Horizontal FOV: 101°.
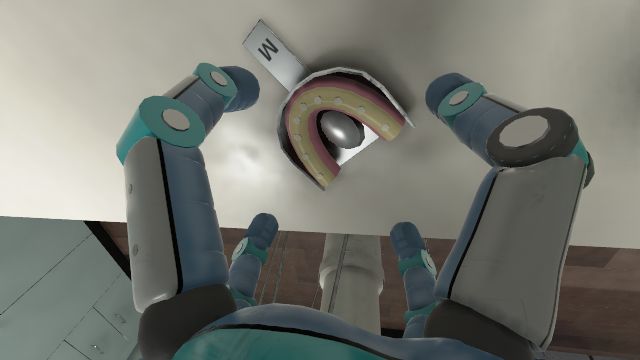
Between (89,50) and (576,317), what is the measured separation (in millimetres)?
2549

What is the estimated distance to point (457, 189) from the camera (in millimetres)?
187

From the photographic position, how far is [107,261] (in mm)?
1775

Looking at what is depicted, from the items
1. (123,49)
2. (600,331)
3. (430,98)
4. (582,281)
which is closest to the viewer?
(430,98)

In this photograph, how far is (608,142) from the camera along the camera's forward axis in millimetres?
154

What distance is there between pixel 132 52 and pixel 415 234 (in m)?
0.197

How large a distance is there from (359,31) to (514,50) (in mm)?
79

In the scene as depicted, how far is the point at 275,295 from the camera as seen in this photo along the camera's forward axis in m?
0.447

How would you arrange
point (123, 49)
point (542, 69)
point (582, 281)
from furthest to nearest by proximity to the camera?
1. point (582, 281)
2. point (123, 49)
3. point (542, 69)

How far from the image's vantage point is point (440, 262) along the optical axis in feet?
5.142

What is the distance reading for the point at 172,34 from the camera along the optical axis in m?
0.152

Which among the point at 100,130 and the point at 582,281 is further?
the point at 582,281

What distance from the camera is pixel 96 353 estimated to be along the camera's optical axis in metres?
1.714

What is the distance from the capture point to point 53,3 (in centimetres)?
15.1

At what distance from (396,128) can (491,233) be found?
10.4cm

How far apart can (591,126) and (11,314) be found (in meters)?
2.127

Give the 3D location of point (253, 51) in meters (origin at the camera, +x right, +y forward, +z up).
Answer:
(-0.038, 0.149, 0.073)

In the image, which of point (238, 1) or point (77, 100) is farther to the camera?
point (77, 100)

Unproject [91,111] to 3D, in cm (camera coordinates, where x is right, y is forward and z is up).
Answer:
(-16.4, 19.0, 4.9)

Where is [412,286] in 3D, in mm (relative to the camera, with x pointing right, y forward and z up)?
(43, 122, -49)

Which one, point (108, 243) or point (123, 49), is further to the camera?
point (108, 243)

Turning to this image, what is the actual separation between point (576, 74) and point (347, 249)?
0.487 metres

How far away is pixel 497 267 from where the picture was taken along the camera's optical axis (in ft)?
0.139
